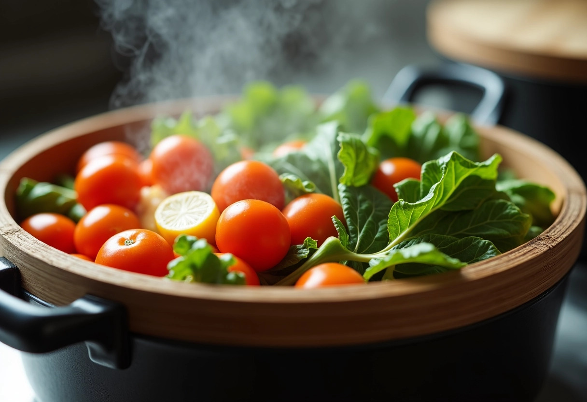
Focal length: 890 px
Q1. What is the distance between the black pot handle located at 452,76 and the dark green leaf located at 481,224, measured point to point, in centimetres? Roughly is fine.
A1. About 23 centimetres apart.

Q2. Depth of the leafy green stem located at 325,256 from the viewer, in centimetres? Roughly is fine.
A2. About 47 centimetres from the camera.

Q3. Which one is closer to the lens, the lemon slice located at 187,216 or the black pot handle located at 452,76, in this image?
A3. Pretty sure it's the lemon slice.

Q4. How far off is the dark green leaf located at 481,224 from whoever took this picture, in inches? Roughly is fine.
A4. That's 20 inches.

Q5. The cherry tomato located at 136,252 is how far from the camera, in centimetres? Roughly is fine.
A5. Close to 47 centimetres.

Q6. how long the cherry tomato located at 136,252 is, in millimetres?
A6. Approximately 40 millimetres.

